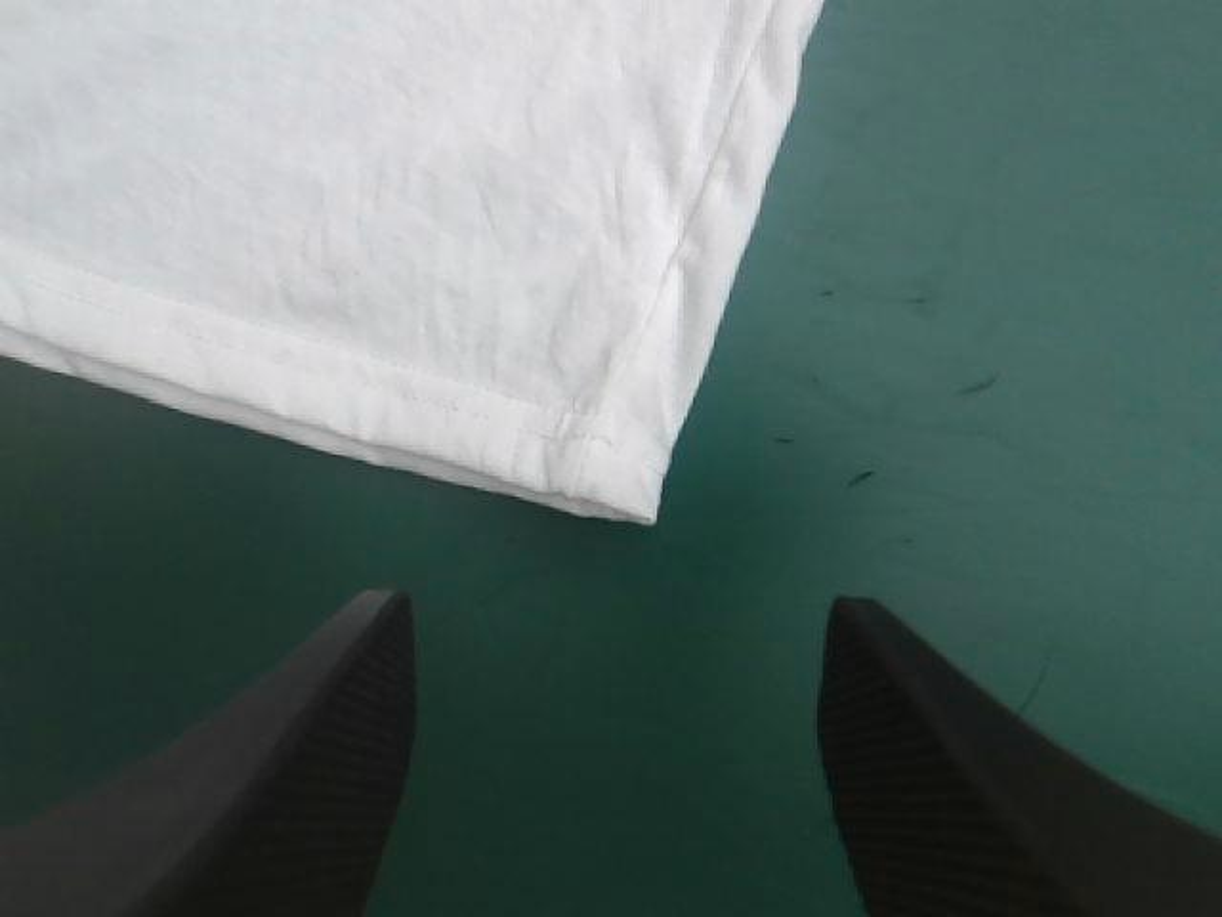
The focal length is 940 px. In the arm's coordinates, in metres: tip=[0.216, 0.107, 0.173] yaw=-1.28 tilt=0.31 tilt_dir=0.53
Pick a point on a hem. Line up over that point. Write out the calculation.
Hem: at (617, 501)
Where the gripper would land: (644, 533)
Error right in the image ≈ -0.006 m
Error up in the image ≈ 0.009 m
Image right, in the arm's axes = (cos(yaw), sin(yaw)) = (cos(-1.28), sin(-1.28)) = (0.287, -0.958)
Image up, in the arm's axes = (-sin(yaw), cos(yaw)) = (0.958, 0.287)
Move = error right · image right + error up · image up = -0.006 · (0.287, -0.958) + 0.009 · (0.958, 0.287) = (0.007, 0.008) m
New position = tip + move = (0.216, 0.107) + (0.007, 0.008) = (0.223, 0.115) m
Length of the move = √(0.007² + 0.008²) = 0.011 m
Already lined up (within 0.02 m)? 0.011 < 0.02, so yes
